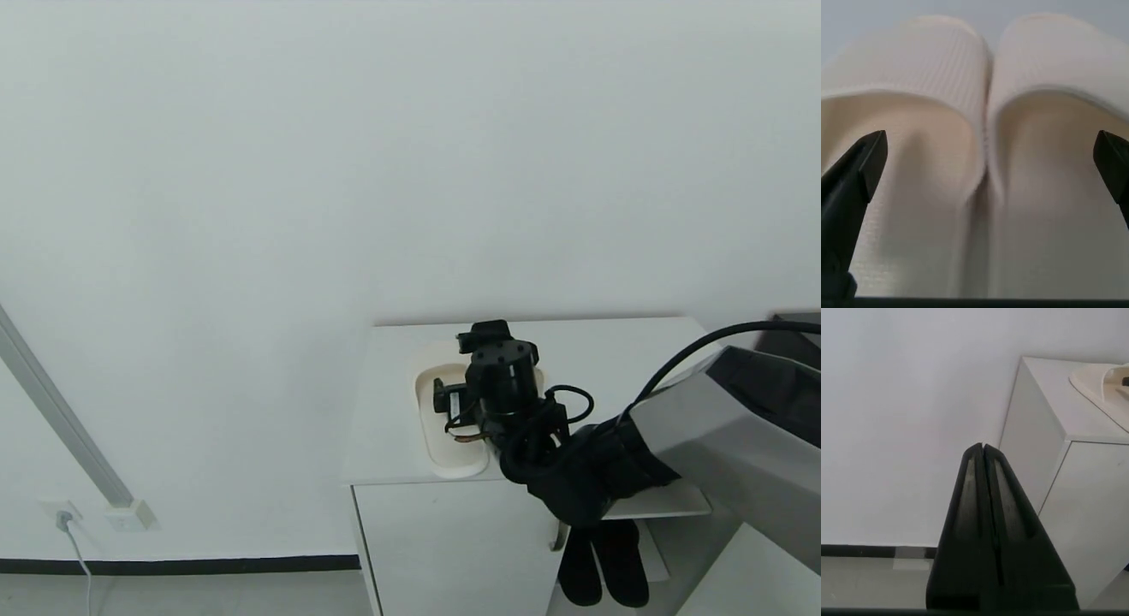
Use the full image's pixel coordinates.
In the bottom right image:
The 3D distance between the white cabinet seen at (1047, 402) and pixel (912, 566) comes to 813 millimetres.
In this image, the depth of the white cabinet seen at (1047, 402) is roughly 456 millimetres.
Along the camera's viewing axis, pixel (901, 564) is 1010 millimetres out.
